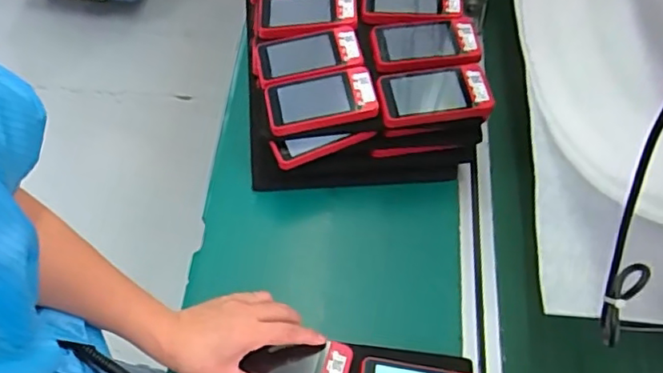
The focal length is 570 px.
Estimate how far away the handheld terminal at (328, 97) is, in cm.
65.0
